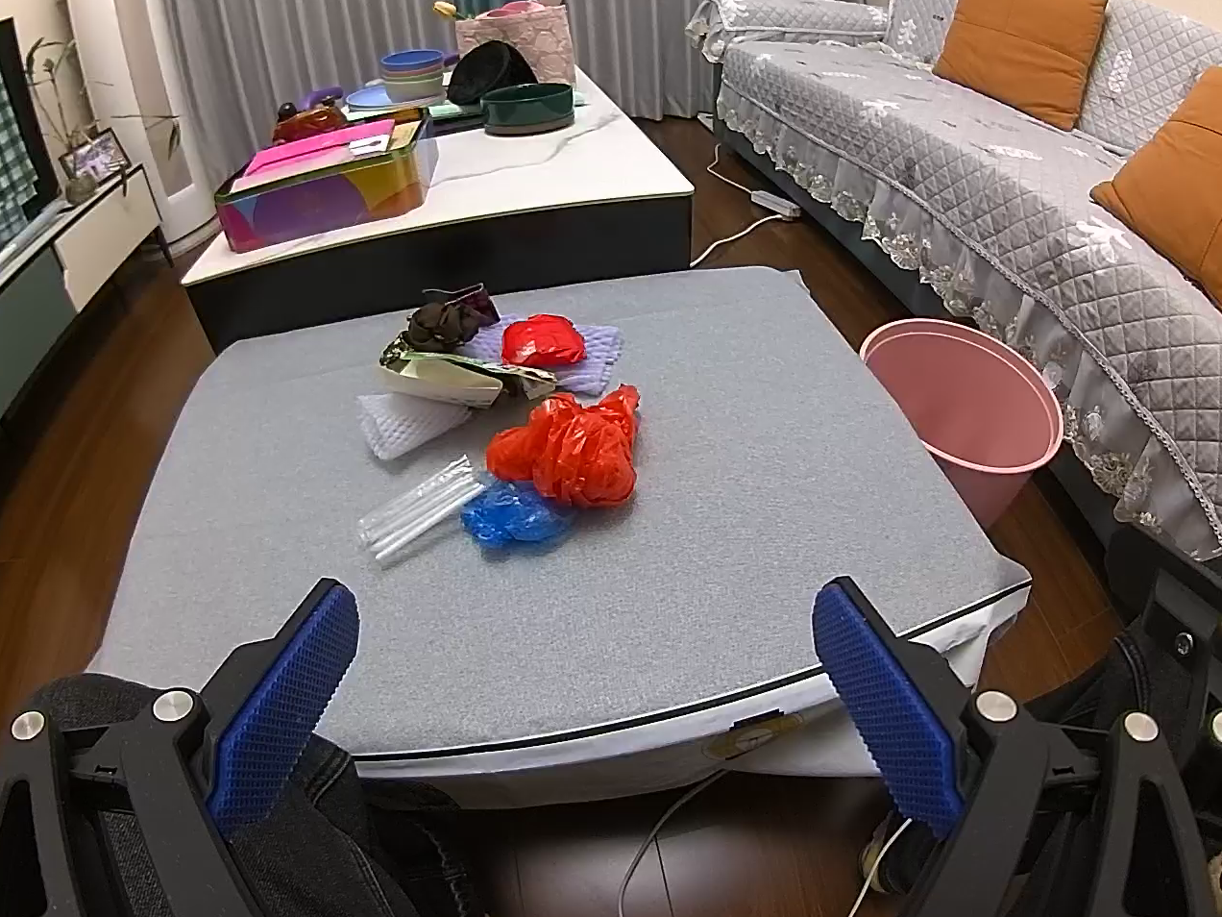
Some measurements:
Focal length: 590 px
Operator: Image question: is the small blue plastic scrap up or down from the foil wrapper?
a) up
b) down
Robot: b)
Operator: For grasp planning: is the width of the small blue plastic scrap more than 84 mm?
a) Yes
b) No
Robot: b)
